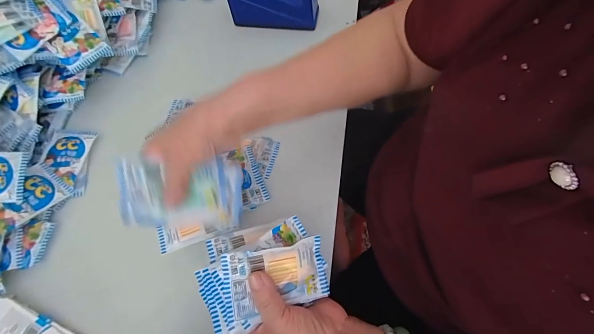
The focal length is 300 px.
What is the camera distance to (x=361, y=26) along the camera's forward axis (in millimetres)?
343

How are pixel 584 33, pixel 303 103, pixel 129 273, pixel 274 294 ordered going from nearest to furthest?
pixel 584 33, pixel 274 294, pixel 303 103, pixel 129 273

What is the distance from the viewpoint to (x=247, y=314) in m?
0.292

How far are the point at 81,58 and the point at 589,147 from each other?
60.1 centimetres

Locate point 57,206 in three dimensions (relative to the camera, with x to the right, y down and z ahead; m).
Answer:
(-0.327, 0.054, 0.432)

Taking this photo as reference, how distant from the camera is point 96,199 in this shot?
0.460 meters

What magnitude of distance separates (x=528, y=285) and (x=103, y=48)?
597 mm

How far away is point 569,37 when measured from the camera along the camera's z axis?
18.7cm

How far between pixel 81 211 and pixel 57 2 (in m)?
0.309

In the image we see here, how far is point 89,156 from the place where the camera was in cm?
46.2

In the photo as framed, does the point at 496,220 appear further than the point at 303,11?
No

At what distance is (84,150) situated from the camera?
1.510ft

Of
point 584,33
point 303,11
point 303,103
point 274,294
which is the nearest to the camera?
point 584,33

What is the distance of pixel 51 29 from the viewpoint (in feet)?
1.514

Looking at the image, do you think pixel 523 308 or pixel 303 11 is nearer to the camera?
pixel 523 308

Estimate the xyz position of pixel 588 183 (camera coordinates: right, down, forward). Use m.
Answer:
(0.179, 0.010, 0.178)

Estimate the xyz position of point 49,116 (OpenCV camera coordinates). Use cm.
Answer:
(-38.5, -7.9, 49.4)

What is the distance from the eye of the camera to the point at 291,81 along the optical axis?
0.340 m

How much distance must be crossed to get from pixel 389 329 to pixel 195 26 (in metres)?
0.603

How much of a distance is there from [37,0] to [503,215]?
642 millimetres

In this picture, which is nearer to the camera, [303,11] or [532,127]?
[532,127]

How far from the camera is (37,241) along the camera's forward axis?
405 millimetres

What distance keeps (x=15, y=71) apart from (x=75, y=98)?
76mm
